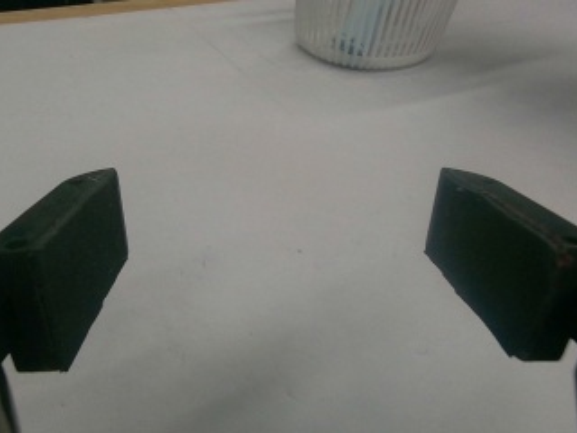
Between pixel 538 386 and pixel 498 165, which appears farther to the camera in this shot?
pixel 498 165

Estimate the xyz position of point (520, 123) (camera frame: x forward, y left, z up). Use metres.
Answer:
(0.283, -0.161, 0.065)

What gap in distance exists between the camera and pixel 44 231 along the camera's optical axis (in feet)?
0.223

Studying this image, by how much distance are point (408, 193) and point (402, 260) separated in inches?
1.88

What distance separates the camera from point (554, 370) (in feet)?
0.492

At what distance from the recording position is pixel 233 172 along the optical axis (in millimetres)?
208

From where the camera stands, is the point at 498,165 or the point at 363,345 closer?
the point at 363,345

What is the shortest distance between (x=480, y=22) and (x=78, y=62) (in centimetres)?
40.6

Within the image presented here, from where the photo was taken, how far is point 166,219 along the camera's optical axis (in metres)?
0.178

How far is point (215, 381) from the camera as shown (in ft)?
0.424

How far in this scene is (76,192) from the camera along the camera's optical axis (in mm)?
84

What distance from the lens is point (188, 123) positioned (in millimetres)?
237

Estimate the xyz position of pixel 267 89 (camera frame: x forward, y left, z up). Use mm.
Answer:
(279, 15, 91)

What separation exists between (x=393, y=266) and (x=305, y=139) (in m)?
0.099

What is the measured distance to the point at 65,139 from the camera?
0.691 feet

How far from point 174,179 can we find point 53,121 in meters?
0.091

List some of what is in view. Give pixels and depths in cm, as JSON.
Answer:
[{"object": "basket", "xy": [372, 29], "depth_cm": 29.1}]

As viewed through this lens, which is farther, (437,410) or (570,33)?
(570,33)
